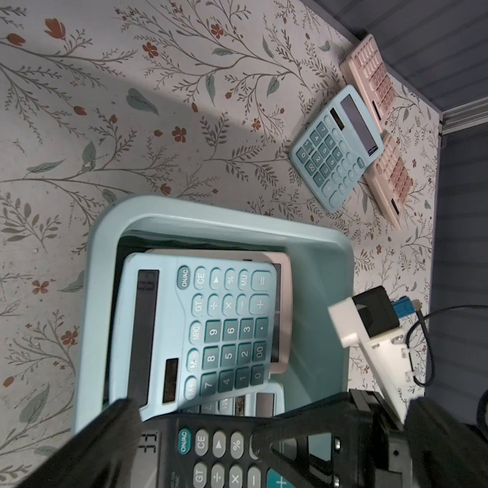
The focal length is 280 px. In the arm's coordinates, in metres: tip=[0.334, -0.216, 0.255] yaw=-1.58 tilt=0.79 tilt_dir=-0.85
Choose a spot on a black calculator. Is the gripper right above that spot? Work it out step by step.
Black calculator: pixel (198, 465)
Going straight down, the gripper lands at: (152, 328)
Gap right in the image ≈ 0.026 m
Gap up in the image ≈ -0.090 m
Image right, in the arm's axes = (cos(yaw), sin(yaw)) = (cos(-1.58), sin(-1.58)) = (-0.009, -1.000)
Image up, in the arm's axes = (-sin(yaw), cos(yaw)) = (1.000, -0.009)
Move = gap right × image right + gap up × image up = 0.026 × (-0.009, -1.000) + (-0.090) × (1.000, -0.009) = (-0.090, -0.025) m
New position = tip + move = (0.334, -0.216) + (-0.090, -0.025) = (0.244, -0.241) m
Distance to move = √((-0.090)² + (-0.025)²) = 0.093 m
Lined up (within 0.02 m)? 0.093 ≥ 0.02, so no
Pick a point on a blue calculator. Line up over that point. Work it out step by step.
Blue calculator: pixel (338, 148)
Going straight down, the gripper lands at: (152, 328)
Gap right in the image ≈ 0.283 m
Gap up in the image ≈ 0.207 m
Image right, in the arm's axes = (cos(yaw), sin(yaw)) = (cos(-1.58), sin(-1.58)) = (-0.009, -1.000)
Image up, in the arm's axes = (-sin(yaw), cos(yaw)) = (1.000, -0.009)
Move = gap right × image right + gap up × image up = 0.283 × (-0.009, -1.000) + 0.207 × (1.000, -0.009) = (0.204, -0.285) m
New position = tip + move = (0.334, -0.216) + (0.204, -0.285) = (0.538, -0.501) m
Distance to move = √(0.204² + (-0.285)²) = 0.350 m
Already lined up (within 0.02 m)? 0.350 ≥ 0.02, so no
